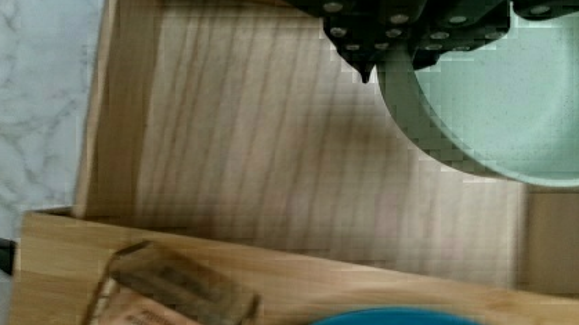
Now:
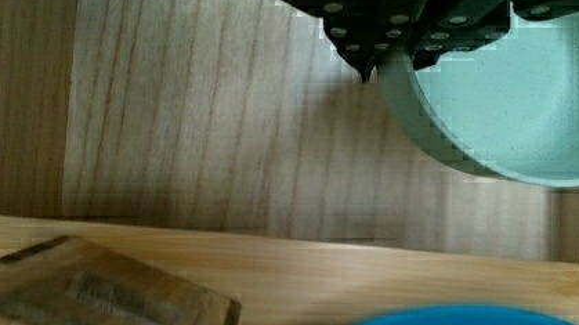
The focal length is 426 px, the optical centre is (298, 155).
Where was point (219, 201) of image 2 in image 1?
[250, 221]
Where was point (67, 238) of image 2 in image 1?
[148, 242]
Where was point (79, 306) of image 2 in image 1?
[163, 284]
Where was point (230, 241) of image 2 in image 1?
[257, 251]
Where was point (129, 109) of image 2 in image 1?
[187, 148]
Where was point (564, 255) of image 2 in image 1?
[526, 281]
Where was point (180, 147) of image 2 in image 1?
[223, 178]
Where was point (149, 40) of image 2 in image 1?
[206, 96]
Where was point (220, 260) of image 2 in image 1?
[249, 264]
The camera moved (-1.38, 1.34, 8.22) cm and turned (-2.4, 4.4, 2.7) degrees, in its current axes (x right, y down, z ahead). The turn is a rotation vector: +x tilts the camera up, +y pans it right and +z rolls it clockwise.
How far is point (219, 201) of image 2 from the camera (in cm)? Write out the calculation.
Same point in image 1: (250, 221)
Lens distortion: small
Corrected for the turn = (250, 221) rotated by (2.4, -4.4, -2.7) degrees = (220, 206)
Shift in y = 206 - 201 = 5 px, too small to triangulate
Estimated depth ≈ 28.3 cm
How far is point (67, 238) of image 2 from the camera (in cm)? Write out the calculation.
Same point in image 1: (148, 242)
Lens distortion: small
Corrected for the turn = (148, 242) rotated by (2.4, -4.4, -2.7) degrees = (116, 234)
Shift in x = 116 - 67 = 49 px
Pixels from centre = 116 - 298 = -182 px
Depth = (focal length × move right - pixels from centre × move ahead) / shift = (426 × (-1.38) - (-182) × 8.22) / 49 = (-587.88 - (-1496.04)) / 49 = 908.16 / 49 = 18.5 cm
